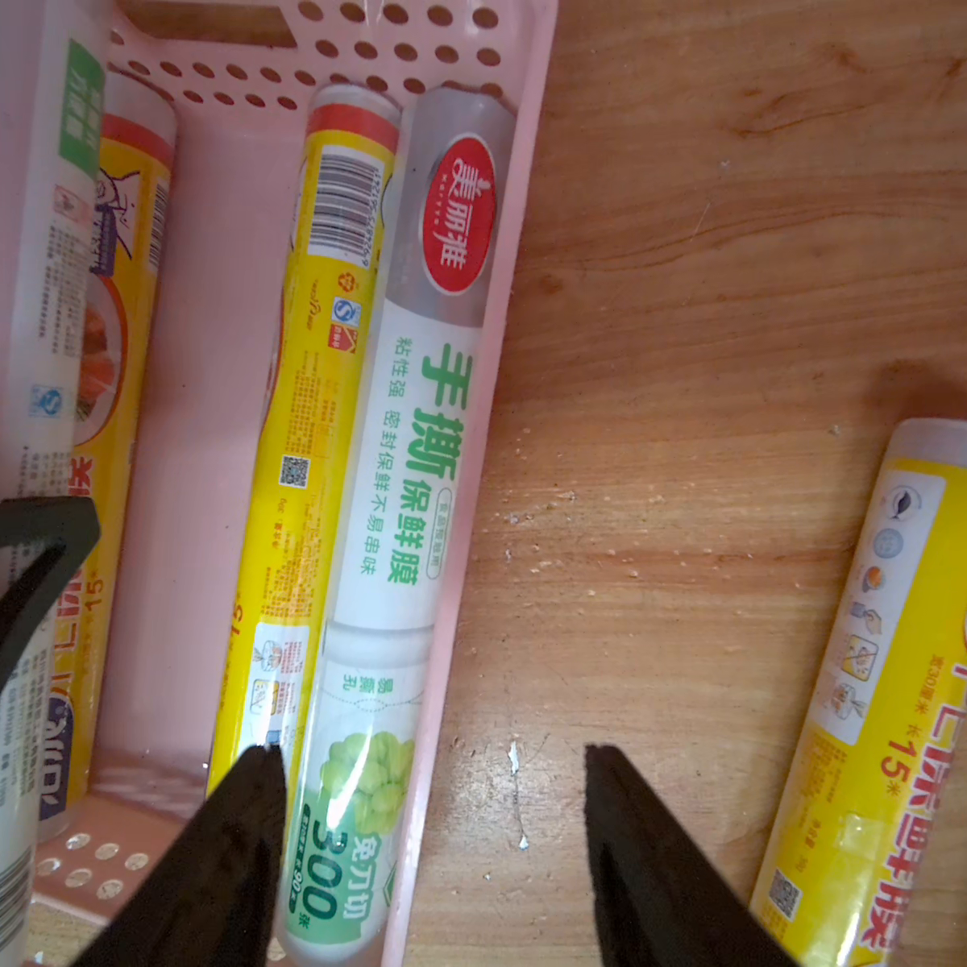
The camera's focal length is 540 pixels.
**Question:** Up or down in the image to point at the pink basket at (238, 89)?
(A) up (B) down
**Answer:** (A) up

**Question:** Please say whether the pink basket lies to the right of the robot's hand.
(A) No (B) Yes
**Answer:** (A) No

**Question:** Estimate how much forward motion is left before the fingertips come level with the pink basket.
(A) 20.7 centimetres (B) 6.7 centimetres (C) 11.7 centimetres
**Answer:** (A) 20.7 centimetres

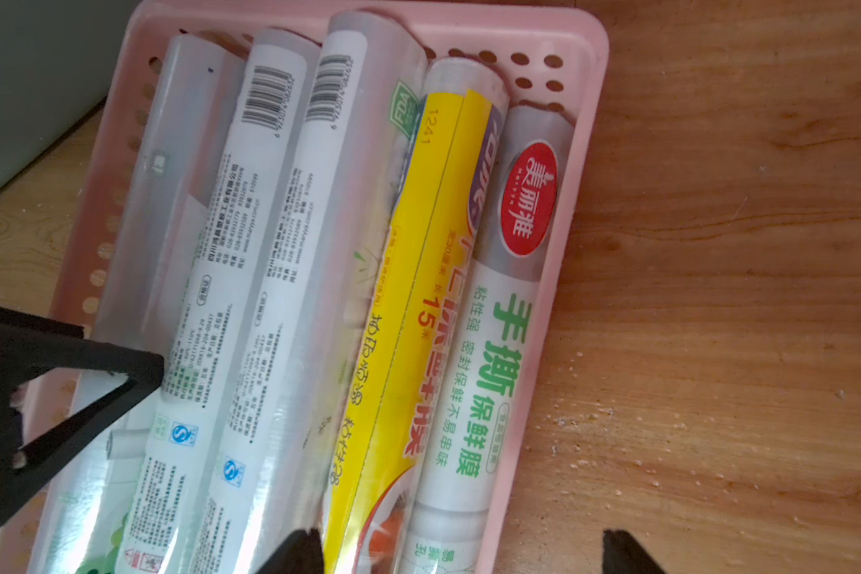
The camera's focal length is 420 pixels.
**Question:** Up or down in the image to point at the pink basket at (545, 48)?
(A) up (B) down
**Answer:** (A) up

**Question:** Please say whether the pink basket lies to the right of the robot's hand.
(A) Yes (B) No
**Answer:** (A) Yes

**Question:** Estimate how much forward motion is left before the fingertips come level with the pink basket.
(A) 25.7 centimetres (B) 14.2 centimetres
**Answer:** (B) 14.2 centimetres

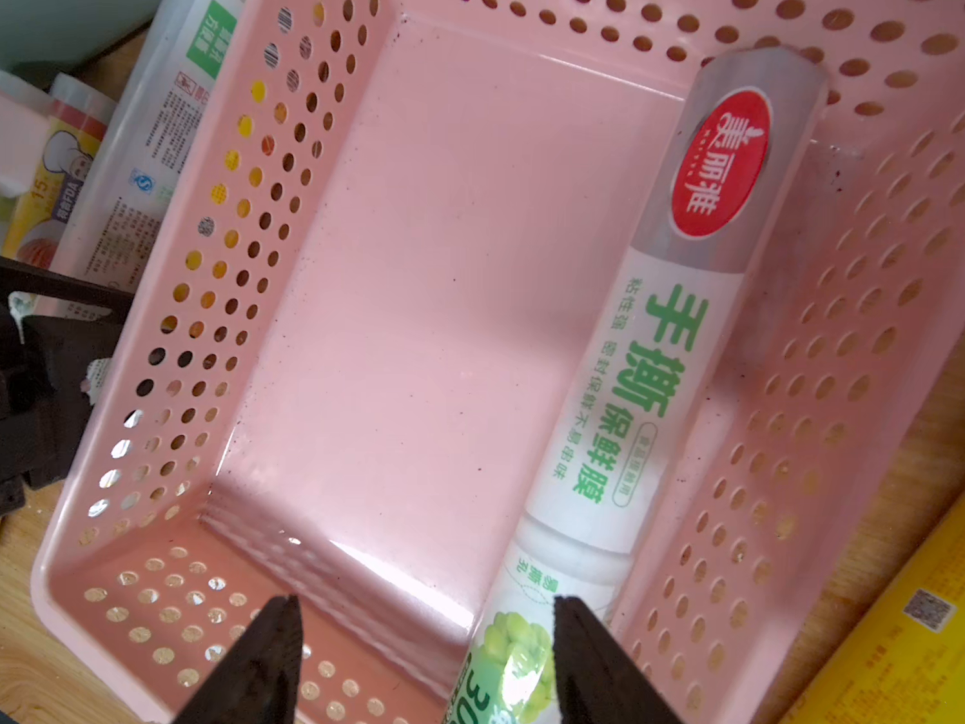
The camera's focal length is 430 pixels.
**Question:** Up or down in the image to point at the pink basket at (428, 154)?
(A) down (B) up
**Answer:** (B) up

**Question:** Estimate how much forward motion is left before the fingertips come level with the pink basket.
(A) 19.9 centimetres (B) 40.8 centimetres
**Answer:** (A) 19.9 centimetres

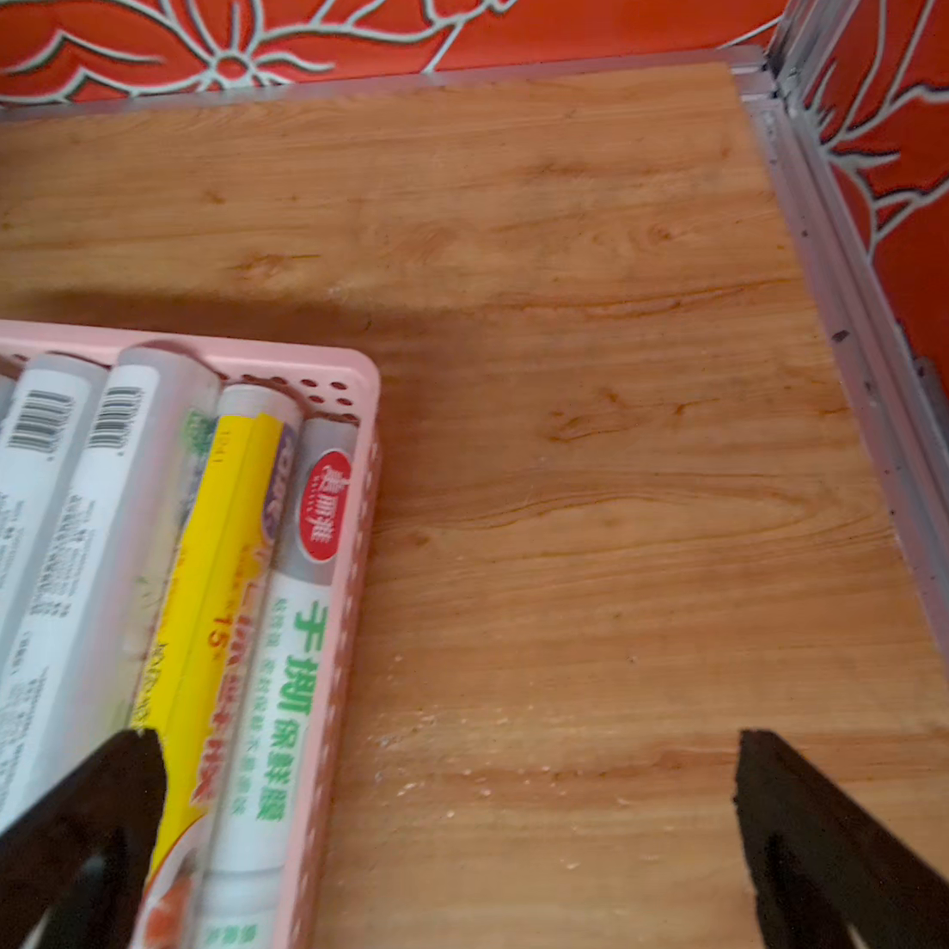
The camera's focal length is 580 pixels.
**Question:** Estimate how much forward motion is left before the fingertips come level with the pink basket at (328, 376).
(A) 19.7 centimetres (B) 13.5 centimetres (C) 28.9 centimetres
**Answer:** (A) 19.7 centimetres

